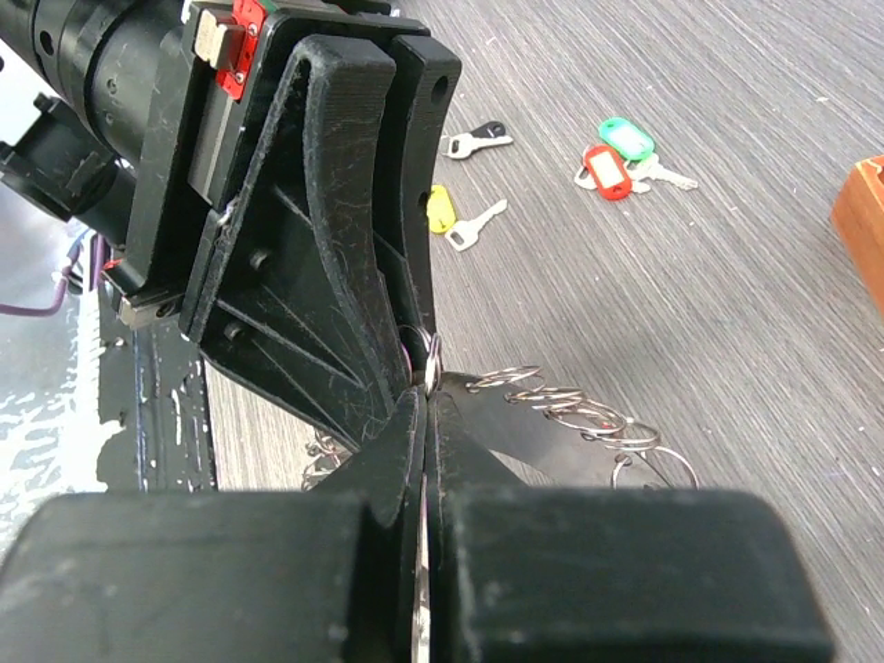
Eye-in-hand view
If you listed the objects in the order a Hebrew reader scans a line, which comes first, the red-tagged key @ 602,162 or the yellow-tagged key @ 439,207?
the red-tagged key
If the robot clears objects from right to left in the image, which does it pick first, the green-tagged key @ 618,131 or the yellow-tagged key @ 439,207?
the green-tagged key
